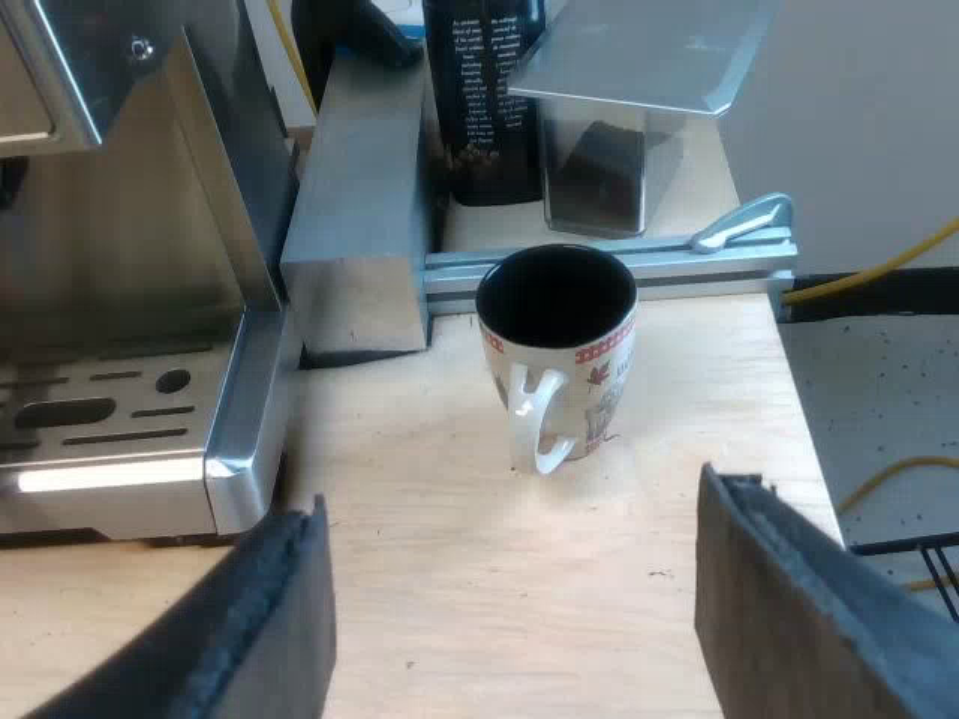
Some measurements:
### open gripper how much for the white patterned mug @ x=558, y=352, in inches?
Approximately 2.9 in

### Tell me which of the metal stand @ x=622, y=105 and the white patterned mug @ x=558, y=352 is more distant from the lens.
The metal stand

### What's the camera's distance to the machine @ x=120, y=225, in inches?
Approximately 20.4 in

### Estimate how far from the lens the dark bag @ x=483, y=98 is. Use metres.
Approximately 0.635 m

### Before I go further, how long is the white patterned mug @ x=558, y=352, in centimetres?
Approximately 11.6 cm

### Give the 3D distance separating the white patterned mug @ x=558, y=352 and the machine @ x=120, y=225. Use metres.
Approximately 0.264 m

